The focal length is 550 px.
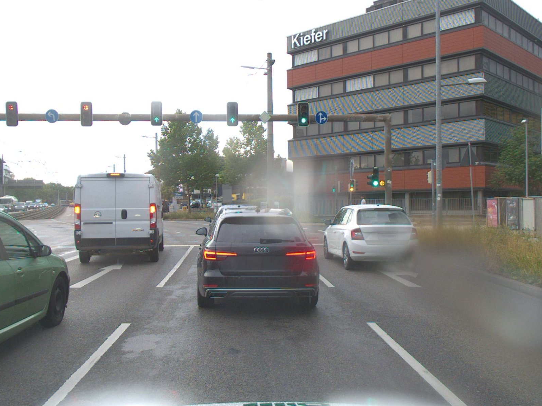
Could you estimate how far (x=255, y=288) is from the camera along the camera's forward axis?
7.20 metres

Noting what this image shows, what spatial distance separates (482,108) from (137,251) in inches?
1703

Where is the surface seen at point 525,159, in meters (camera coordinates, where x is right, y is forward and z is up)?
(20.58, 44.79, 3.37)

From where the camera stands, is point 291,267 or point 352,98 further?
point 352,98

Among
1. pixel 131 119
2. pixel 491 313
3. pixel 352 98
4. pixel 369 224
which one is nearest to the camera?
pixel 491 313

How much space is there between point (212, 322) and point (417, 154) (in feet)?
163

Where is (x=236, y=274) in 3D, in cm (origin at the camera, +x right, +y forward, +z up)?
(-46, 723, -90)

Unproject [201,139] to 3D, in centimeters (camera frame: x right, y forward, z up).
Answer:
(-739, 5745, 643)

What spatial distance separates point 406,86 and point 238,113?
33655 mm

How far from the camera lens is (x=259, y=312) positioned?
725 centimetres

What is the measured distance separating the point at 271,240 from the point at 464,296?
3786mm

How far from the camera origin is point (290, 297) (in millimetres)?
7309

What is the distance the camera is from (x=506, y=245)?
40.2 ft

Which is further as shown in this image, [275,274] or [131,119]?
[131,119]

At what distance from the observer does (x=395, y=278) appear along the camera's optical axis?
1201 cm

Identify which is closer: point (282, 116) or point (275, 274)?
point (275, 274)

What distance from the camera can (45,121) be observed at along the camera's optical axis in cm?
2443

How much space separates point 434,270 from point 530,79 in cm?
5530

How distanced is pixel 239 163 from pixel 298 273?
41.1m

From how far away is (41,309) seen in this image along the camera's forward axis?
276 inches

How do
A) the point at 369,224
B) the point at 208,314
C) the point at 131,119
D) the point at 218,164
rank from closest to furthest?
the point at 208,314, the point at 369,224, the point at 131,119, the point at 218,164

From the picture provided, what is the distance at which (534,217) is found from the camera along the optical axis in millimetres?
15647

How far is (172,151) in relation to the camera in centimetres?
5761
